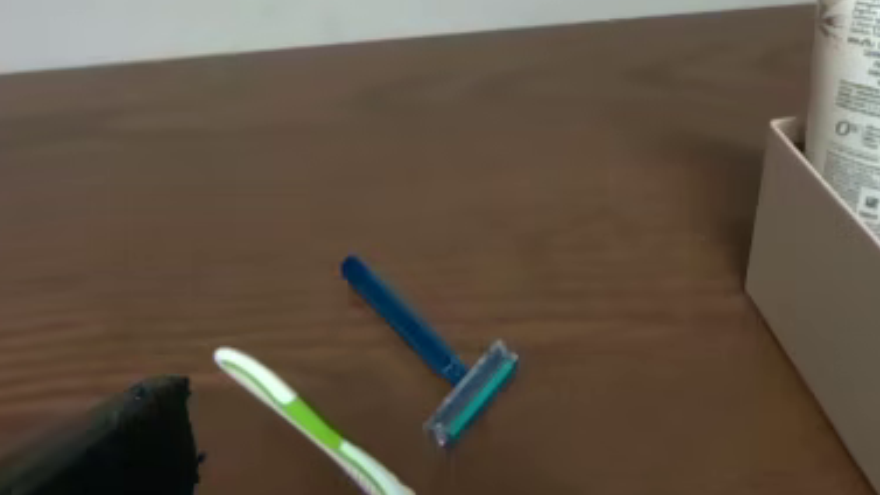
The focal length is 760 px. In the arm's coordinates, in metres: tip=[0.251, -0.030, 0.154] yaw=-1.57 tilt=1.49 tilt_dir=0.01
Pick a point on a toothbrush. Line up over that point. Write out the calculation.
Toothbrush: at (250, 374)
Spot straight below the gripper: below the picture
Gap right in the picture ≈ -0.119 m
Gap up in the picture ≈ 0.147 m
Picture right, in the arm's axes = (cos(yaw), sin(yaw)) = (cos(-1.57), sin(-1.57)) = (0.001, -1.000)
Picture up, in the arm's axes = (-sin(yaw), cos(yaw)) = (1.000, 0.001)
Move = gap right · picture right + gap up · picture up = -0.119 · (0.001, -1.000) + 0.147 · (1.000, 0.001) = (0.147, 0.119) m
Target = tip + move = (0.251, -0.030) + (0.147, 0.119) = (0.398, 0.089) m
Length of the move = √(0.147² + 0.119²) = 0.189 m
Lined up to begin with (within 0.02 m)? 0.189 ≥ 0.02, so no
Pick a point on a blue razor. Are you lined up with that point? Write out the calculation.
Blue razor: at (479, 384)
Spot straight below the gripper: below the picture
Gap right in the picture ≈ -0.026 m
Gap up in the picture ≈ 0.145 m
Picture right, in the arm's axes = (cos(yaw), sin(yaw)) = (cos(-1.57), sin(-1.57)) = (0.001, -1.000)
Picture up, in the arm's axes = (-sin(yaw), cos(yaw)) = (1.000, 0.001)
Move = gap right · picture right + gap up · picture up = -0.026 · (0.001, -1.000) + 0.145 · (1.000, 0.001) = (0.145, 0.026) m
Target = tip + move = (0.251, -0.030) + (0.145, 0.026) = (0.396, -0.004) m
Length of the move = √(0.145² + 0.026²) = 0.147 m
Lined up (within 0.02 m)? 0.147 ≥ 0.02, so no
